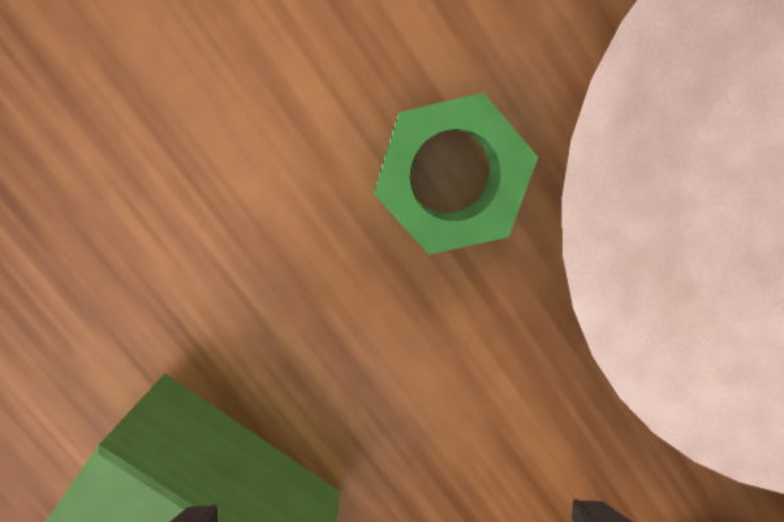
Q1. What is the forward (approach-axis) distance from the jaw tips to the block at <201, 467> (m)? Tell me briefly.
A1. The gripper's remaining advance to be level with the block at <201, 467> is 0.03 metres.

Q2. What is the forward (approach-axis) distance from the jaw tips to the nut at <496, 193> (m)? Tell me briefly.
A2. The gripper's remaining advance to be level with the nut at <496, 193> is 0.04 metres.

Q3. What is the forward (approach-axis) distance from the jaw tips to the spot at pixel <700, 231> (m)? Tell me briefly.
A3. The gripper's remaining advance to be level with the spot at pixel <700, 231> is 0.06 metres.

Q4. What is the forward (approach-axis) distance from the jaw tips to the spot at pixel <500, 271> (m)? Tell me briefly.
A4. The gripper's remaining advance to be level with the spot at pixel <500, 271> is 0.07 metres.

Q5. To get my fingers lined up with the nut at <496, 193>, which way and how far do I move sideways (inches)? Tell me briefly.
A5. The lateral offset of the nut at <496, 193> from the gripper fingertips is 1 inch right.

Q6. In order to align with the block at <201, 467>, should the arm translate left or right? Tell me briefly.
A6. Measured against the claw, the block at <201, 467> lies left.

